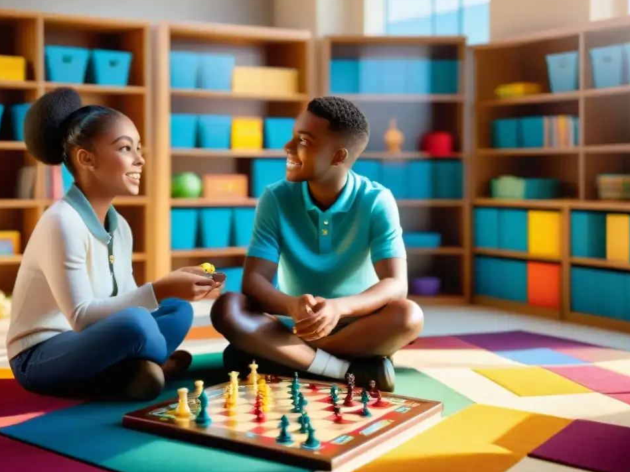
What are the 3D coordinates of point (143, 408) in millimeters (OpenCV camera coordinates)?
(-503, 504, 2410)

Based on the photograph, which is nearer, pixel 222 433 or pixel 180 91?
pixel 222 433

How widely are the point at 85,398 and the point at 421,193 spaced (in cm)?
287

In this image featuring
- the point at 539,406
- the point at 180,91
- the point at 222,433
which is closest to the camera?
the point at 222,433

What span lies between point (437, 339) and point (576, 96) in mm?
1610

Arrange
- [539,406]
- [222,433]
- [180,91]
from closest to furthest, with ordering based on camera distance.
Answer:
[222,433] < [539,406] < [180,91]

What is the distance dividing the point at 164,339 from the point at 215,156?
259 cm

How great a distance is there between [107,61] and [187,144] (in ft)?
2.12

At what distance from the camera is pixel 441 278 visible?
5.28 m

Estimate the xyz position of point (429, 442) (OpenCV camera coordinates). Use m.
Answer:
(0.30, 0.54, 2.15)

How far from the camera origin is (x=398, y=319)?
8.54 ft

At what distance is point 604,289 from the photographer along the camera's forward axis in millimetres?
4188

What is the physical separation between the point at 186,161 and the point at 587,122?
7.82 ft

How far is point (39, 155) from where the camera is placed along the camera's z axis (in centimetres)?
257

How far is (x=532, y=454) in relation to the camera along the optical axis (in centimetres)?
206

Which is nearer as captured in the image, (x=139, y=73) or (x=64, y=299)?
(x=64, y=299)

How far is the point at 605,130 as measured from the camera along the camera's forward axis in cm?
448

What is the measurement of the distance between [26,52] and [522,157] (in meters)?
2.98

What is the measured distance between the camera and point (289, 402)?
2.42m

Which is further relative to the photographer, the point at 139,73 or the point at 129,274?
the point at 139,73

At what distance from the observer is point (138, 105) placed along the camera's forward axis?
4.78m

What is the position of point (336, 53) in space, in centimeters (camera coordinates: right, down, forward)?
(14, -117, 525)

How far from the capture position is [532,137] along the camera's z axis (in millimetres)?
4709
